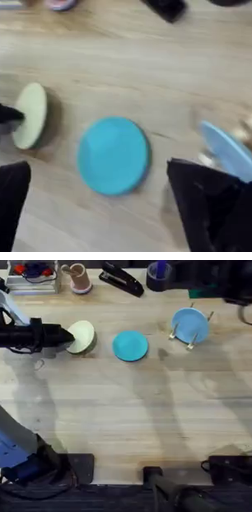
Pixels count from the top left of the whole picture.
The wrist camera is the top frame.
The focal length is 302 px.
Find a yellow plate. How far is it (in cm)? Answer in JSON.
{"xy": [31, 115], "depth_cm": 51.6}
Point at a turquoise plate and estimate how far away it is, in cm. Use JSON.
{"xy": [113, 154], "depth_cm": 44.4}
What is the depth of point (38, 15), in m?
0.579
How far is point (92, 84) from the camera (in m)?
0.491
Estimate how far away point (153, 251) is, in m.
0.396
